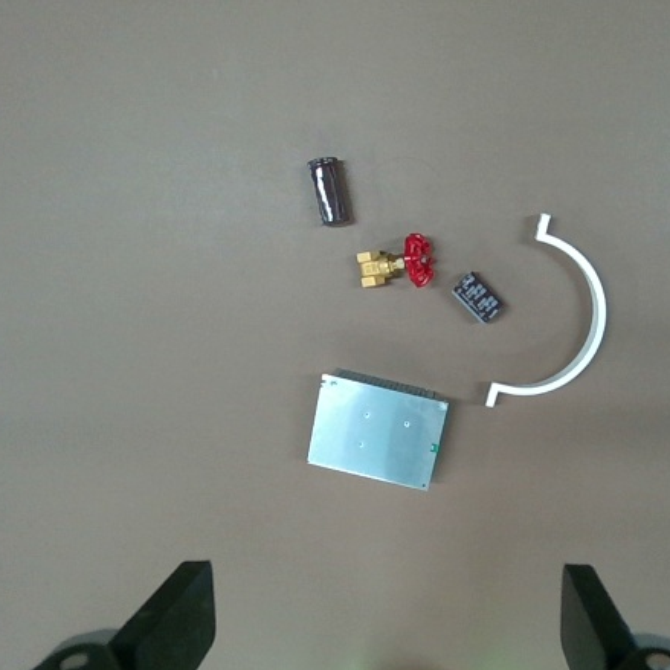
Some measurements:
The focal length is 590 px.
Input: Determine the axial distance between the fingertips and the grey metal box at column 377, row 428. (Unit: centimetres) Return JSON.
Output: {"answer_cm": 44.0}
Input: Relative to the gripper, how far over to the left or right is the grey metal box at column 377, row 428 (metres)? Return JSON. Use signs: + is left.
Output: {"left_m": 0.038}
